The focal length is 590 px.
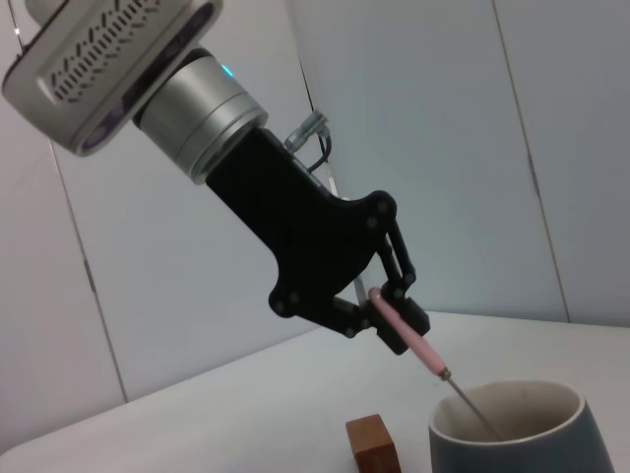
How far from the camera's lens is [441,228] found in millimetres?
876

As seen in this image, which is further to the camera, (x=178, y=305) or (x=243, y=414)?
(x=178, y=305)

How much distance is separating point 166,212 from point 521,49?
1.824 ft

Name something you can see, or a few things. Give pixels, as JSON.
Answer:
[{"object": "pink spoon", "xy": [410, 344]}]

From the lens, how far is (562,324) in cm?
72.0

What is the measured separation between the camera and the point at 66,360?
2.770 ft

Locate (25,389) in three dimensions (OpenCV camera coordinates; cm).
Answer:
(-40.2, 20.6, 81.6)

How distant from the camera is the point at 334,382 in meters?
0.708

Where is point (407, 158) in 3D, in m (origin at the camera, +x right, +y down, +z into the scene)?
(0.130, -0.121, 0.904)

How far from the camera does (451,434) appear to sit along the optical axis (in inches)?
11.81

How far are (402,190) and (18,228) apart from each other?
55.7cm

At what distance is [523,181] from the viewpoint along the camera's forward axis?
2.388 feet

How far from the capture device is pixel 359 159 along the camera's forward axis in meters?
1.012

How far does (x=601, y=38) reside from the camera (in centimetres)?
60.0

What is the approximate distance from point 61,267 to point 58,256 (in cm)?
1.6

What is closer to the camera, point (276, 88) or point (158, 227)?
point (158, 227)

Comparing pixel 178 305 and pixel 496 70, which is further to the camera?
pixel 178 305

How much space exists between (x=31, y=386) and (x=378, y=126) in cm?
62.9
